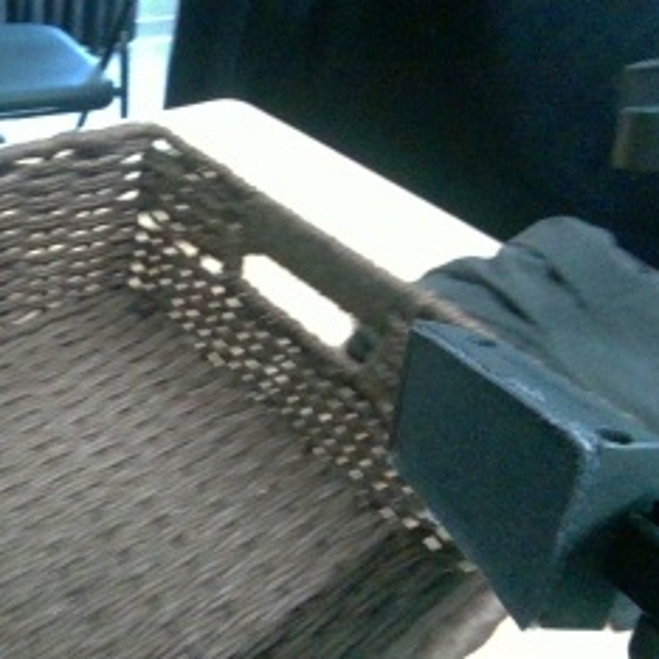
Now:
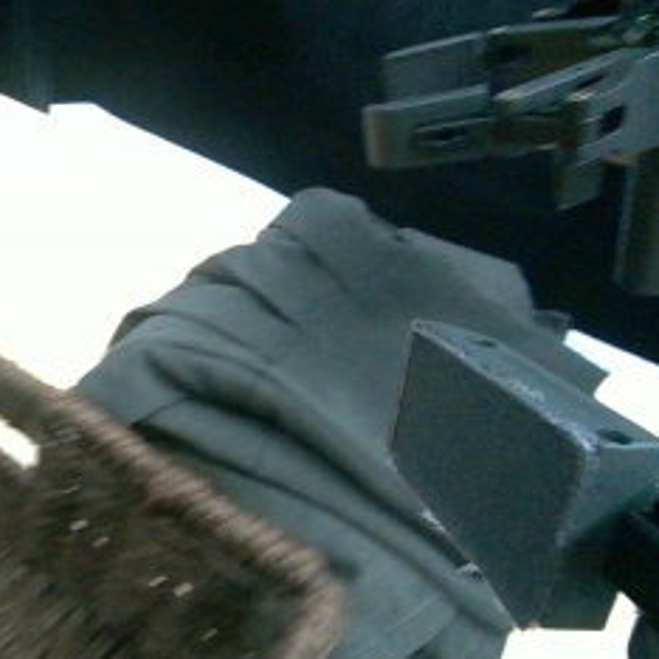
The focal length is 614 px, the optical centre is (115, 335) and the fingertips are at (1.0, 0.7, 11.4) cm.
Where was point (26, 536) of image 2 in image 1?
[303, 433]
